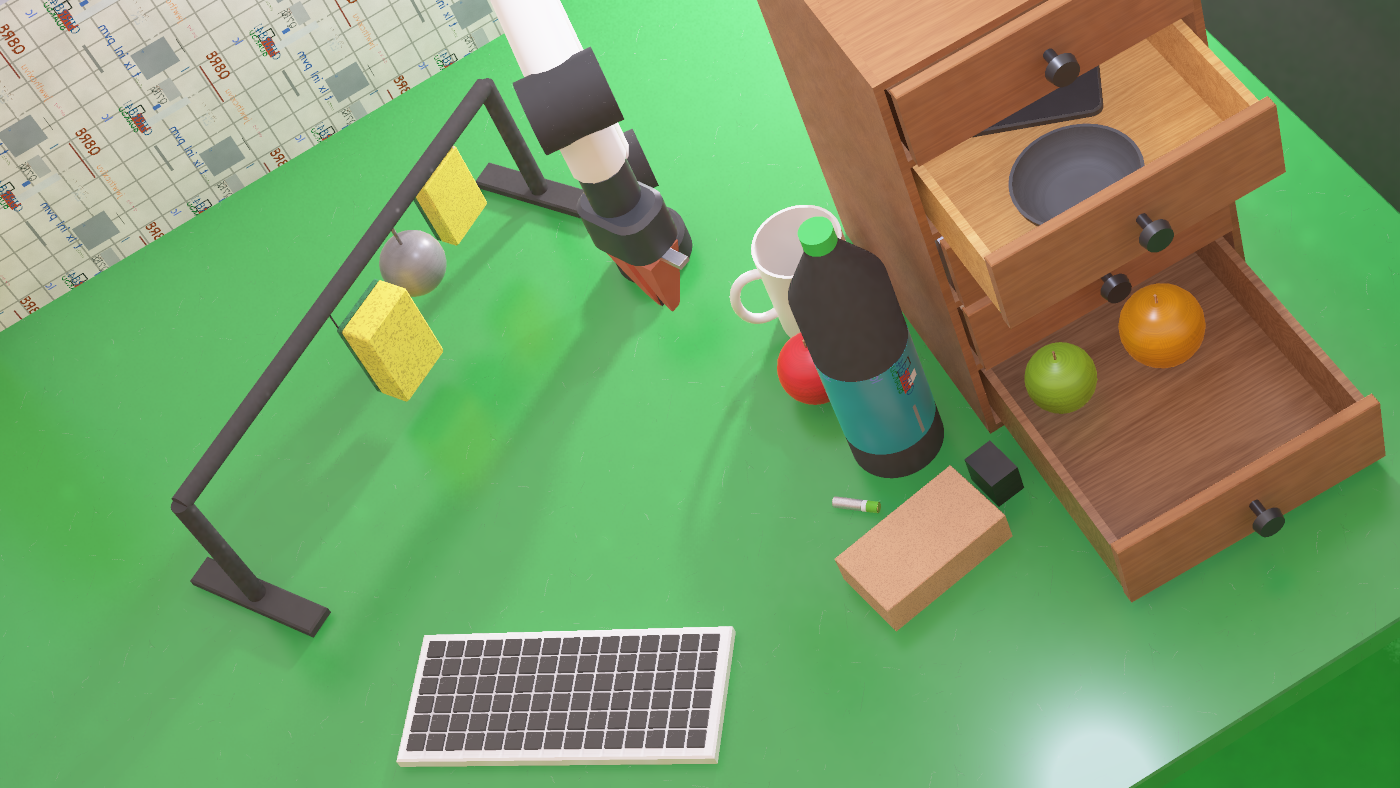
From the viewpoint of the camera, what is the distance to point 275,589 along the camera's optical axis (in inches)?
89.81

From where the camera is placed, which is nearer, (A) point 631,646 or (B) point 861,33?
(B) point 861,33

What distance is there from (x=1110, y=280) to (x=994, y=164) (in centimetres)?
15.7

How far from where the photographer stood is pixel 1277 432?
206.1cm

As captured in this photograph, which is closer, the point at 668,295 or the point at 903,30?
the point at 903,30

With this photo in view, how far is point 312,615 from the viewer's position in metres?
2.250

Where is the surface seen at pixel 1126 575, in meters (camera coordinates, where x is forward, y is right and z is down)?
(1.974, 0.357, 0.152)

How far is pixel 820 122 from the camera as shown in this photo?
2121mm

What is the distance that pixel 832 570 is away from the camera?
2125mm

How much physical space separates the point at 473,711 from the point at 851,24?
72.0 cm

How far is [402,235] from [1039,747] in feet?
2.680

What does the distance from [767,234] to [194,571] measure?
660 mm

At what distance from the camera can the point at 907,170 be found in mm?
1872

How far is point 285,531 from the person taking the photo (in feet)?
7.661

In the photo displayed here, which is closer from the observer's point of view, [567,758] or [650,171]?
[567,758]

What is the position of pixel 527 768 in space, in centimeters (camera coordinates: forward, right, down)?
(209.8, -15.3, 33.3)

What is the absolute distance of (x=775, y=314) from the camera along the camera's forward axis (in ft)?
7.470
